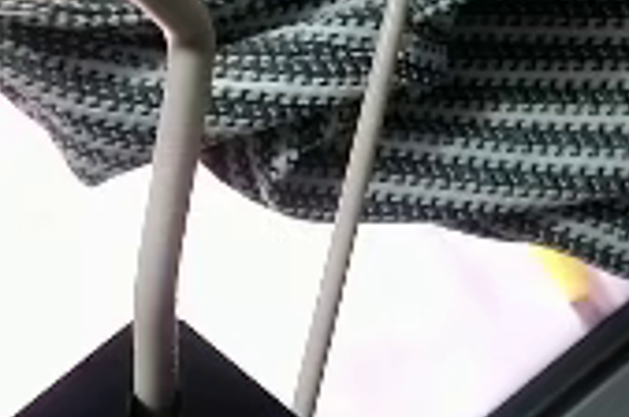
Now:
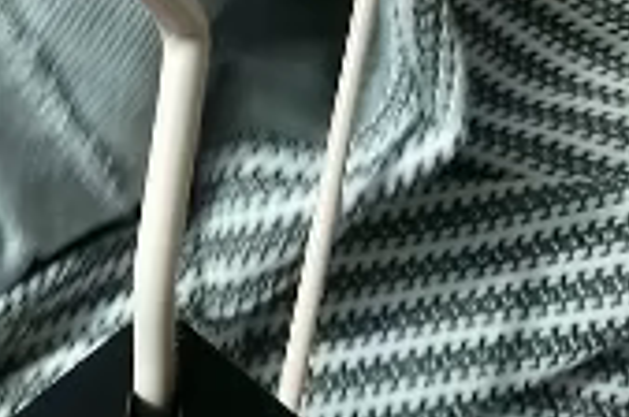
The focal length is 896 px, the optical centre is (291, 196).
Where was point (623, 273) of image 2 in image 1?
out of view
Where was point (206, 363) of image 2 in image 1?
on the gripper
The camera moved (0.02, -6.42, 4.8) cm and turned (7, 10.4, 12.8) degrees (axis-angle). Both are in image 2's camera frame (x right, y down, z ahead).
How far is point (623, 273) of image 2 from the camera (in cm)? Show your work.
Same point in image 1: out of view, so can't triangulate
Estimated depth ≈ 34.3 cm
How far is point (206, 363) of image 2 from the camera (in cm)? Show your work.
Same point in image 1: it moves with the camera, so can't triangulate
Estimated depth ≈ 14.1 cm
